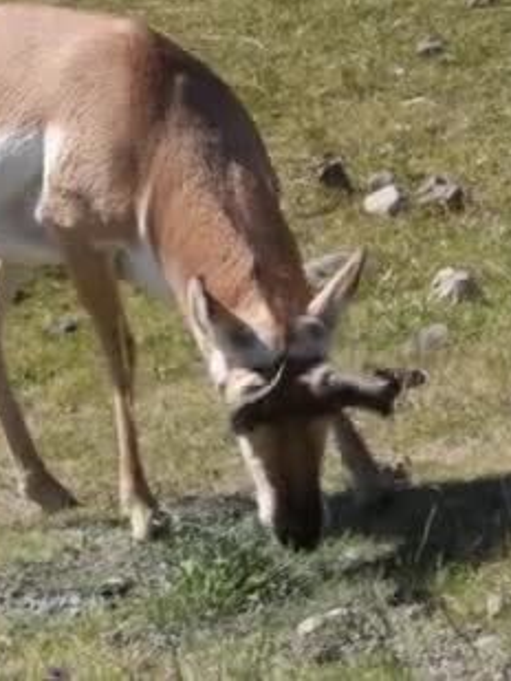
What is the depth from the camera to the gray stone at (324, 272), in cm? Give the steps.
Opposite edges: (312, 286), (350, 250)
Physical size across the view ≈ 27.4 cm
Apparent size = sqrt((350 - 312)^2 + (286 - 250)^2) = 52 px
Focal length ≈ 2600 px
Distance from the camera = focal length * physical size / apparent size = 2600 * 27.4 / 52 = 1370.0 cm
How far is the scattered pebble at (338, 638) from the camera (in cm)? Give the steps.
Opposite edges: (295, 645), (376, 621)
Physical size across the view ≈ 26.5 cm
Apparent size = sqrt((376 - 295)^2 + (645 - 621)^2) = 84 px
Distance from the camera = focal length * physical size / apparent size = 2600 * 26.5 / 84 = 820.2 cm
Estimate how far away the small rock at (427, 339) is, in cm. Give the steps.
Opposite edges: (410, 347), (449, 329)
Physical size across the view ≈ 20.8 cm
Apparent size = sqrt((449 - 410)^2 + (347 - 329)^2) = 43 px
Distance from the camera = focal length * physical size / apparent size = 2600 * 20.8 / 43 = 1257.7 cm
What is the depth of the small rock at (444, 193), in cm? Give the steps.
Opposite edges: (417, 189), (466, 202)
Physical size across the view ≈ 28.9 cm
Apparent size = sqrt((466 - 417)^2 + (202 - 189)^2) = 51 px
Distance from the camera = focal length * physical size / apparent size = 2600 * 28.9 / 51 = 1473.3 cm
